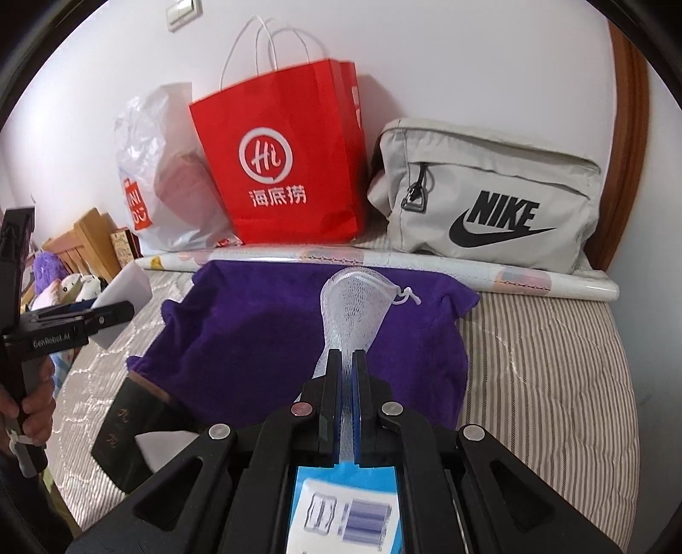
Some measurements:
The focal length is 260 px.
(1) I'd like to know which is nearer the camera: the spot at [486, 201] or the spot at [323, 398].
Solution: the spot at [323, 398]
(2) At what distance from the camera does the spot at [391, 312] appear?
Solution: 0.29m
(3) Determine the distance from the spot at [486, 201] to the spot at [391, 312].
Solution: 0.18m
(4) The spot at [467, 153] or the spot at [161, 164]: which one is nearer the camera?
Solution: the spot at [467, 153]
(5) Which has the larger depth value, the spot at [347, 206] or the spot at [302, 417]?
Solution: the spot at [347, 206]
